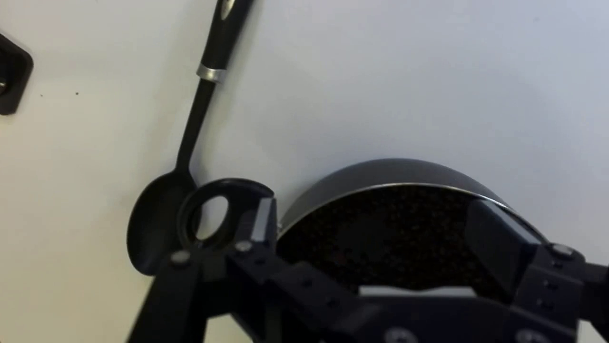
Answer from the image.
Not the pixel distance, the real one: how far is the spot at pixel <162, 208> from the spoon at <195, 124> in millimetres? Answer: around 93 mm
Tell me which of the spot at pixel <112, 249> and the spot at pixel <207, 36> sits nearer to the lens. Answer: the spot at pixel <207, 36>
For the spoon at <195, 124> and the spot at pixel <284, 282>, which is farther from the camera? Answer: the spoon at <195, 124>
